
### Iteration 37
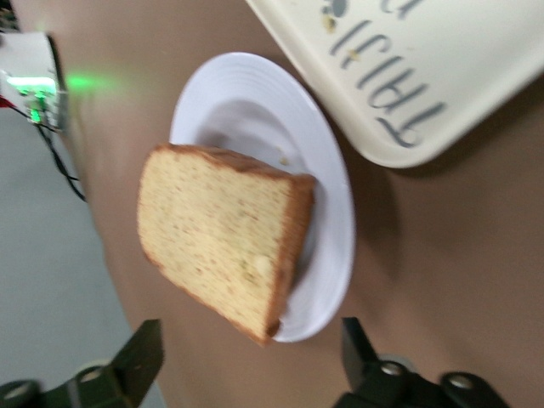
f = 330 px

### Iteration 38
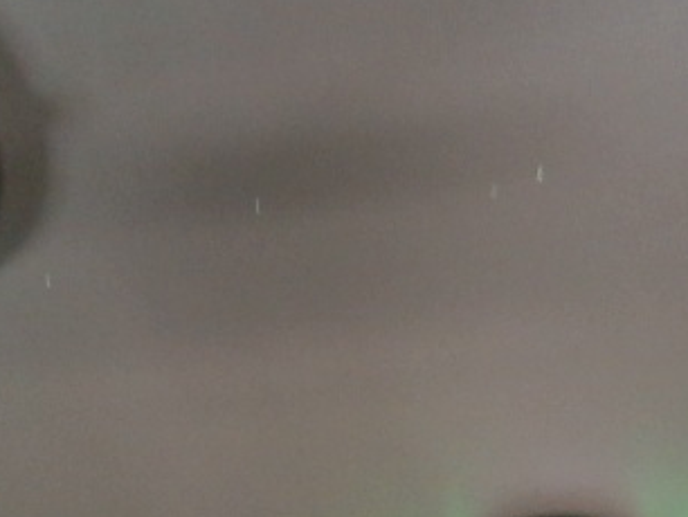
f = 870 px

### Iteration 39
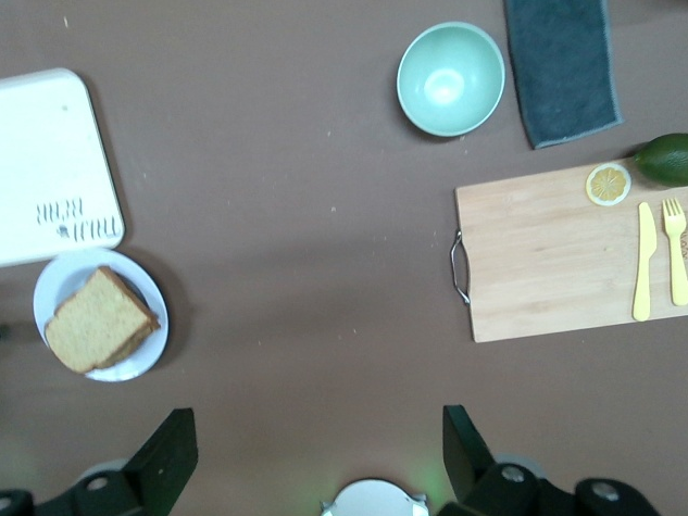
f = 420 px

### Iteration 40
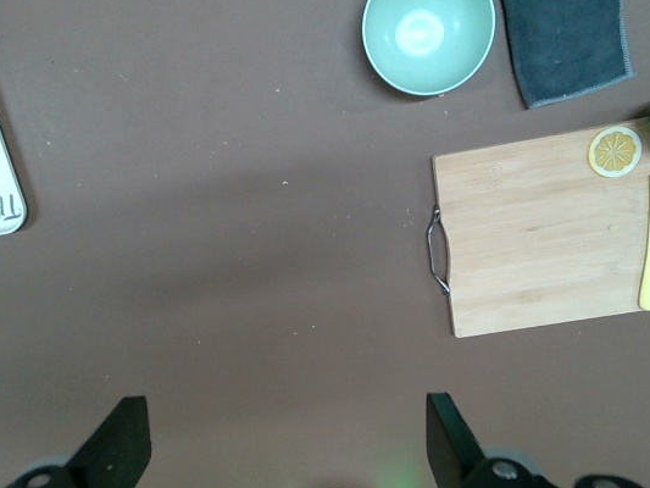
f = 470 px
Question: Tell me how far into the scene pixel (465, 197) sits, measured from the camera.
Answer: 22.1 inches.

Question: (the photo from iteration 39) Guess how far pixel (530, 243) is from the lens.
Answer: 23.6 inches.

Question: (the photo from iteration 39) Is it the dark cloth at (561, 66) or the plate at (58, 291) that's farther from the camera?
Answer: The plate.

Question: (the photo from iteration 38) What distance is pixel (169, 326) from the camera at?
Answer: 21.9 inches.

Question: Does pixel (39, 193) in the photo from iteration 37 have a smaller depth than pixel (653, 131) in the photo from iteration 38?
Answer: No.

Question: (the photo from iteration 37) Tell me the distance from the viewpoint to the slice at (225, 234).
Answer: 8.8 inches.

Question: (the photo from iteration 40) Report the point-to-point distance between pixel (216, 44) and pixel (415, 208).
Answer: 11.9 inches.

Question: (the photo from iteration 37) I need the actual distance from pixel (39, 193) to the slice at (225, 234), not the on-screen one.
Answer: 36.4 inches.

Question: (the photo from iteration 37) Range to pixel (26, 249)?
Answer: 33.2 inches.

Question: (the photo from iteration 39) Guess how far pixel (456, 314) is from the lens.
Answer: 25.3 inches.

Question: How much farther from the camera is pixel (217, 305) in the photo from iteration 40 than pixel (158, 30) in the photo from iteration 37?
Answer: 10.0 inches.

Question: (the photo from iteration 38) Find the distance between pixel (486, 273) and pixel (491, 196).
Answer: 2.0 inches.

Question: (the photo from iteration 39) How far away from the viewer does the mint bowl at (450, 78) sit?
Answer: 22.3 inches.

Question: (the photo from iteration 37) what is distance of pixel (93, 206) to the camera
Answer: 31.5 inches.

